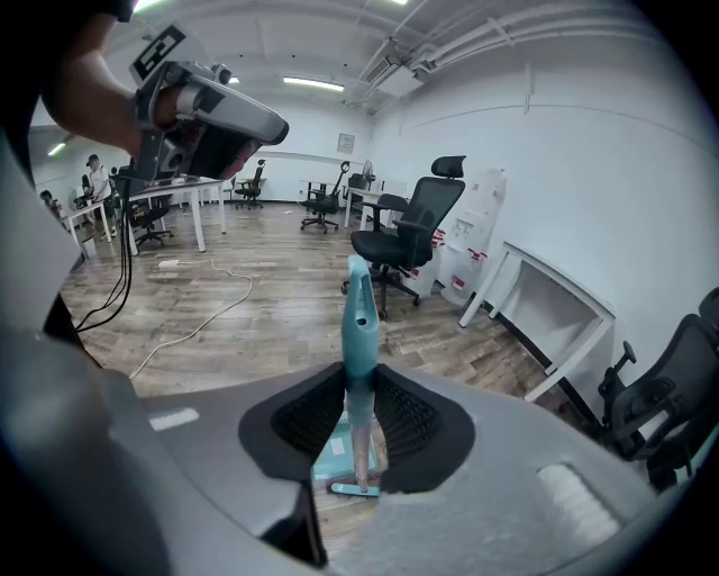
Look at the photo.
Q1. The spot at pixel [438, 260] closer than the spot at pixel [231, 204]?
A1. yes

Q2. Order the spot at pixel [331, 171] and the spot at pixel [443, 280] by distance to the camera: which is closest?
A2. the spot at pixel [443, 280]

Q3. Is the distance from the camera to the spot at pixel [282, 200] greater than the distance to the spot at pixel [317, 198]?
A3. yes

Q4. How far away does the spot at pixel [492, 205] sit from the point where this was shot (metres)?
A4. 1.31 m

